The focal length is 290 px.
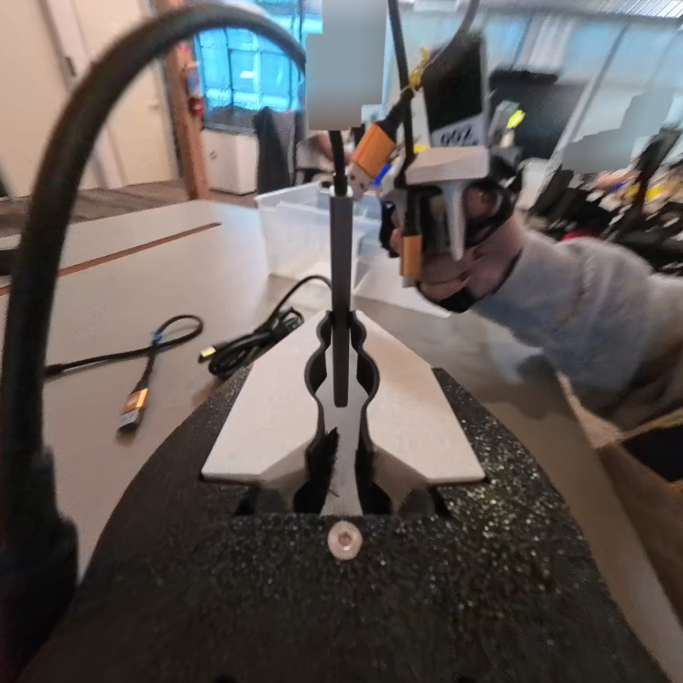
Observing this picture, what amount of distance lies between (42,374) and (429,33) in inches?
269.08

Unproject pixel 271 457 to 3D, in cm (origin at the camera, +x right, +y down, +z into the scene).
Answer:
(-1.6, 2.7, 6.7)

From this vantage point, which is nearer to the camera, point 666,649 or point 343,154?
point 343,154

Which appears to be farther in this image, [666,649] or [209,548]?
[666,649]

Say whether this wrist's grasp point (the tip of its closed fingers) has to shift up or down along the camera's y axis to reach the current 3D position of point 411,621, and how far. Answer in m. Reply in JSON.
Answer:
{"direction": "down", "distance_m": 0.056}

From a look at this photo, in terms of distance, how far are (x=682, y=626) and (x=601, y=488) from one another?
0.069 metres

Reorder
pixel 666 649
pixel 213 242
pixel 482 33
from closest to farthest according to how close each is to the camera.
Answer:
pixel 666 649 → pixel 482 33 → pixel 213 242

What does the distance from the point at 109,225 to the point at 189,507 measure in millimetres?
638

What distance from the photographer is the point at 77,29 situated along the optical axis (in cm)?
289.0

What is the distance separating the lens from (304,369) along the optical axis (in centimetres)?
9.4

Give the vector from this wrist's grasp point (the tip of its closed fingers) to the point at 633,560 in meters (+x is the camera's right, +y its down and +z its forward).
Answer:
(0.169, 0.142, 0.014)

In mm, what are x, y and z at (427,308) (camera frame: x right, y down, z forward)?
(116, -44, 385)

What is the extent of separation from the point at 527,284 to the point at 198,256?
44.1 cm

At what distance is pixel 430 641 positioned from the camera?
0.130 ft

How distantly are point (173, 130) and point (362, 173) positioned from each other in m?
5.686

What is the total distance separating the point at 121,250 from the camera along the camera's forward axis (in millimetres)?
432

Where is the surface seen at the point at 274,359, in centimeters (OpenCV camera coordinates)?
(-2.3, 0.6, 9.8)

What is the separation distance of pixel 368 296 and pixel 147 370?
27.1 cm

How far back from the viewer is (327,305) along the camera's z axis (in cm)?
37.1

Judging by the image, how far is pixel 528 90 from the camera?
4.073 metres

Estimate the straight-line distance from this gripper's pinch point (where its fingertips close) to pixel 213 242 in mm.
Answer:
446

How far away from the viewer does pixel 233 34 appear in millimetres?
4414

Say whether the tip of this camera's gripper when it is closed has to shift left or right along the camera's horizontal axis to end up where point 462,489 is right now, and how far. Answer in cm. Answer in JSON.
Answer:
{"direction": "right", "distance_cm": 2.6}

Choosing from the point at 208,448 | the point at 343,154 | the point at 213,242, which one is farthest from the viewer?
the point at 213,242

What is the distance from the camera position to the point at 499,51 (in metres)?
4.552

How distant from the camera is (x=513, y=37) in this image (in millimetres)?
4419

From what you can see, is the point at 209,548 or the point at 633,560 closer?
the point at 209,548
